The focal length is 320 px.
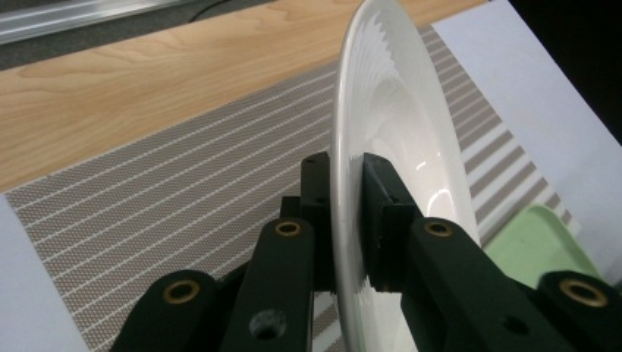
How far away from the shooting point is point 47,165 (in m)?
0.236

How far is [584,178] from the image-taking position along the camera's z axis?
1.294ft

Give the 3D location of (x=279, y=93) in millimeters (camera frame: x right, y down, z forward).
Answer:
(-28, -76, 295)

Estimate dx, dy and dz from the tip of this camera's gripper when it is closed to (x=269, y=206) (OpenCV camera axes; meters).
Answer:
(-0.043, 0.018, 0.144)

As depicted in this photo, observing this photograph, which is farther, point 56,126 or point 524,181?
point 524,181

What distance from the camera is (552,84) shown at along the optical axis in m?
0.437

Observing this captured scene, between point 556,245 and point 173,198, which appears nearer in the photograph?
point 173,198

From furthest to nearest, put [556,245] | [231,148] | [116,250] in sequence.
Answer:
1. [556,245]
2. [231,148]
3. [116,250]

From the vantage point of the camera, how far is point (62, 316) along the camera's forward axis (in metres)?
0.195

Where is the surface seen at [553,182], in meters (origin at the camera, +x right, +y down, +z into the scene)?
(0.291, 0.009, 0.375)

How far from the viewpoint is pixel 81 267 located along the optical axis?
205mm

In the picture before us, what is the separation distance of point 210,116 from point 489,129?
1.018ft

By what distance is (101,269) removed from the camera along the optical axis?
0.209 metres

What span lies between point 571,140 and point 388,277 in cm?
46.4

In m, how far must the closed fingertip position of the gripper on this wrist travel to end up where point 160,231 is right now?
0.166

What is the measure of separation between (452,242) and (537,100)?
45.4 centimetres

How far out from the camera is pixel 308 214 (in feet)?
0.274

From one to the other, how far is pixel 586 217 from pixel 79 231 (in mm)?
508

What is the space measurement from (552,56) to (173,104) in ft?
1.851

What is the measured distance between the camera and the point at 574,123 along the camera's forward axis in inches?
16.68

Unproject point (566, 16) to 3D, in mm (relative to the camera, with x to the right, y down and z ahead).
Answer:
(415, -255, 508)

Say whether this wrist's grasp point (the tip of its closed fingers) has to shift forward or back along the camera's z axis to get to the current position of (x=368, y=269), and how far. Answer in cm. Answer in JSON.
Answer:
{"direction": "back", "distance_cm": 2.6}

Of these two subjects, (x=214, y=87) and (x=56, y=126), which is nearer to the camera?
(x=56, y=126)

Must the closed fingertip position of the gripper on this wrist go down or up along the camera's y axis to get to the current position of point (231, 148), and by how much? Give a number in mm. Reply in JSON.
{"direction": "up", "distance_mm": 29}

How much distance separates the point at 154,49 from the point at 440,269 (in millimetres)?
316

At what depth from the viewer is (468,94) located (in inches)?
14.83

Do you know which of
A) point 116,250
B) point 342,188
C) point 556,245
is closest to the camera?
point 342,188
